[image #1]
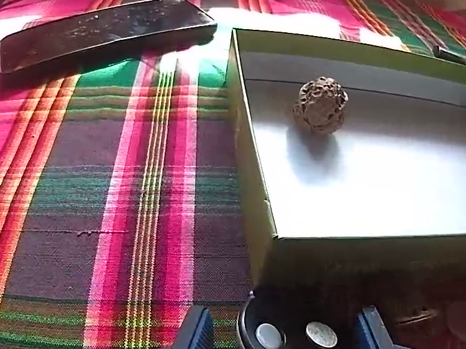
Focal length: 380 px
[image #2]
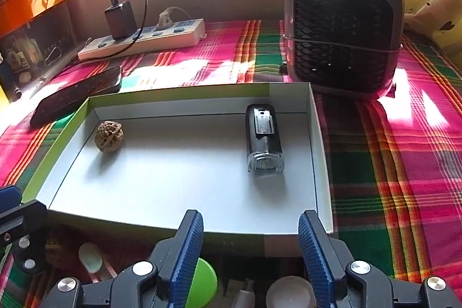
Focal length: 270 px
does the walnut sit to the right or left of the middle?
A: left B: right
A
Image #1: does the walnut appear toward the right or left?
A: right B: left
A
